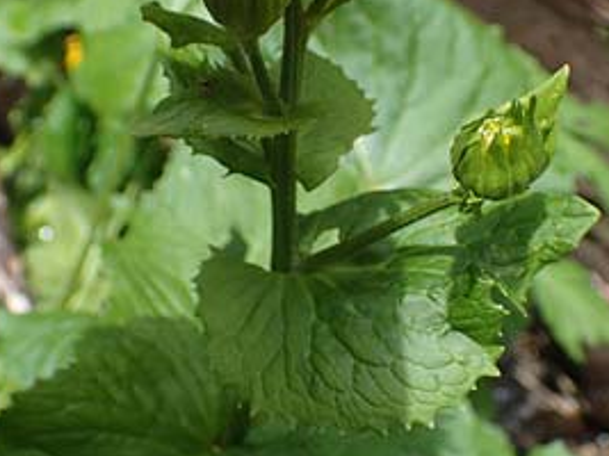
Q1. Please report the distance between the lens and the flower stalk at (x=379, y=231).
A1. About 11.9 in.

Q2. What's the depth to the green stem at (x=288, y=140)?
A2. About 11.7 in.

Q3. Let me know whether the flower bud at (x=509, y=142) is farther from the camera than 20 in. Reply YES or NO.
A3. NO.

Q4. Going by depth from the camera, is the surface at (x=411, y=163) the nearer one relative to the surface at (x=249, y=345)? Reply YES or NO.
A4. NO.

Q5. From the flower stalk at (x=379, y=231), how far is the green stem at (x=288, y=140)?
A5. About 0.8 in.

